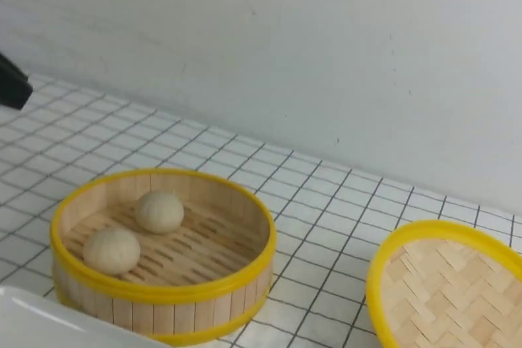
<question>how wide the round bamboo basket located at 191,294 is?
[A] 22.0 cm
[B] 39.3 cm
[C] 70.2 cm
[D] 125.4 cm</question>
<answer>A</answer>
